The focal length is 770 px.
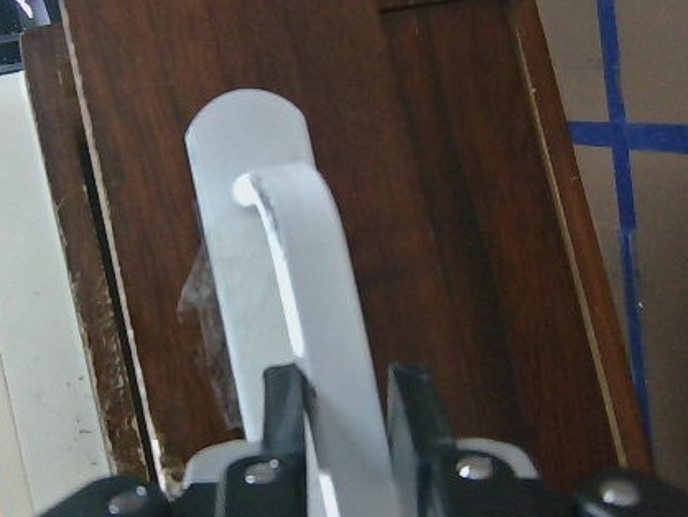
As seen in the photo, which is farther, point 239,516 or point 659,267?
point 659,267

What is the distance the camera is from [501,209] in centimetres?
30.5

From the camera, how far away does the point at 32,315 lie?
0.270 metres

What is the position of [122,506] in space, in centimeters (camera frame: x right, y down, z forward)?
(-2.9, 3.2, 10.1)

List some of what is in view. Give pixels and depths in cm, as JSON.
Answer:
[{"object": "white bar handle", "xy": [313, 292], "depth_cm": 15.0}]

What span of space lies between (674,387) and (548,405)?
0.148 feet

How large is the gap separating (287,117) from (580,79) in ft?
0.532

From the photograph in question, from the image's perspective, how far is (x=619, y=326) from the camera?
1.025 ft

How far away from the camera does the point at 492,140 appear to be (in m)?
0.305

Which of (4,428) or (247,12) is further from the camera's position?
(4,428)

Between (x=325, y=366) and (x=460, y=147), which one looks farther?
(x=460, y=147)

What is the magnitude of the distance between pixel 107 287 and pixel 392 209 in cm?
11.1

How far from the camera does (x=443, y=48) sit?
0.301m

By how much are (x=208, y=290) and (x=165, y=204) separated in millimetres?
26

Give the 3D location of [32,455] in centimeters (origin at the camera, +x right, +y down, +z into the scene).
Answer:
(-11.0, 6.9, 27.0)

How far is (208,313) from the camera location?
0.194m

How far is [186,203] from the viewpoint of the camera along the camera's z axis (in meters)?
0.201

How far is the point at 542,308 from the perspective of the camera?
12.15 inches
